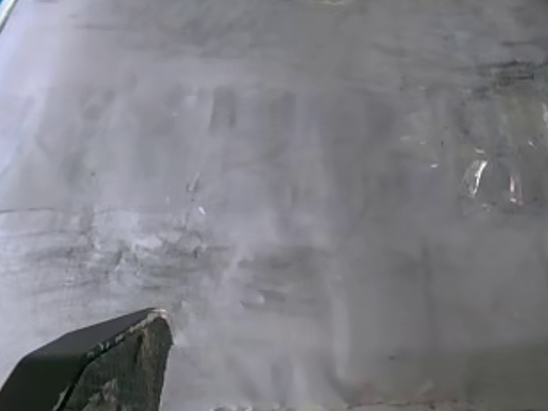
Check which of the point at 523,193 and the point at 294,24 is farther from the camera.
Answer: point at 294,24
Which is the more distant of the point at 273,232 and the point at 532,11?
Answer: point at 532,11
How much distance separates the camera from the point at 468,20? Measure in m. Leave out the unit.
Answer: 0.161
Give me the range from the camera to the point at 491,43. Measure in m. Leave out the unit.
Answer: 0.154
